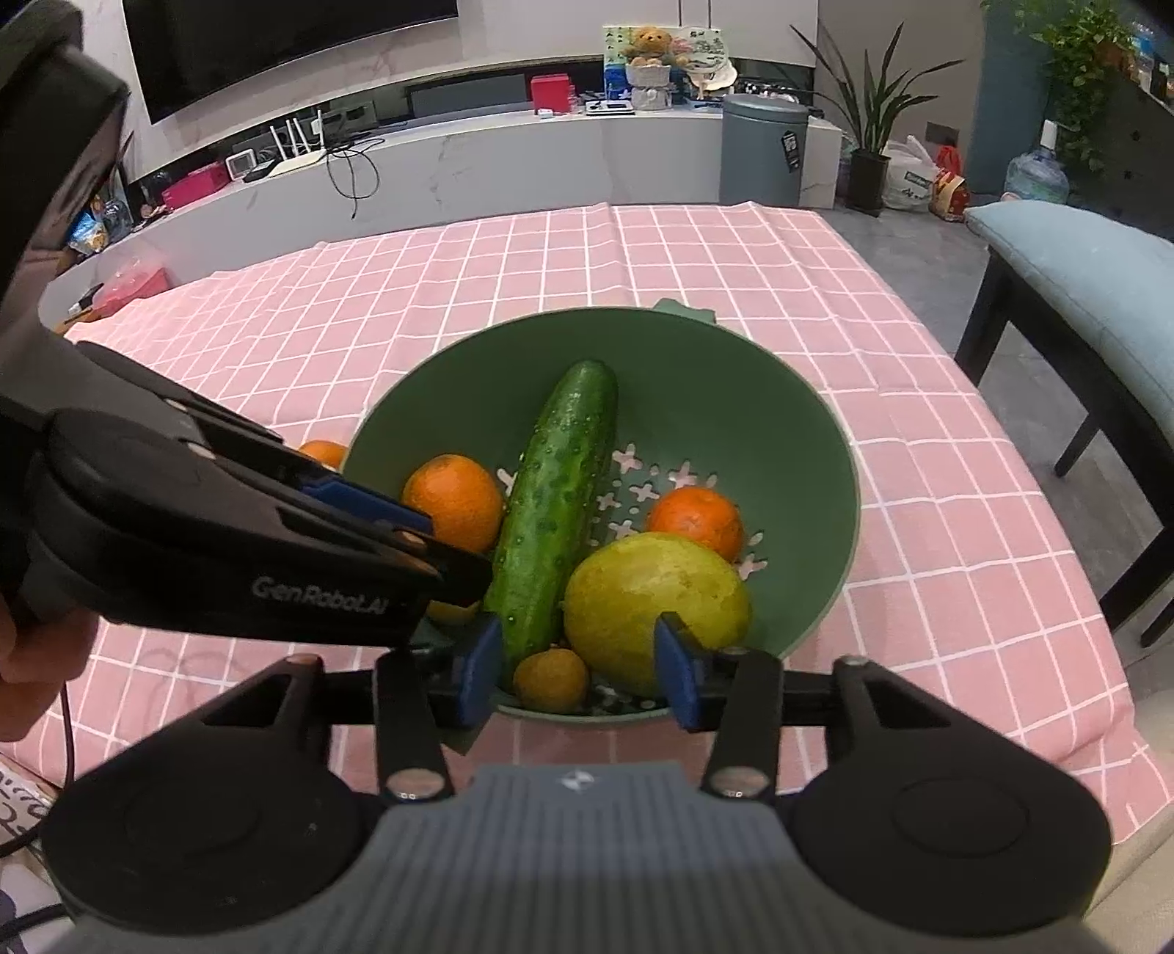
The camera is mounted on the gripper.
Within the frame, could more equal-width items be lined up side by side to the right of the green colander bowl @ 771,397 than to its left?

no

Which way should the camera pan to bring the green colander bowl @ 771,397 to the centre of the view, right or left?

right

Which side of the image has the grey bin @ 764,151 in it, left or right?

right

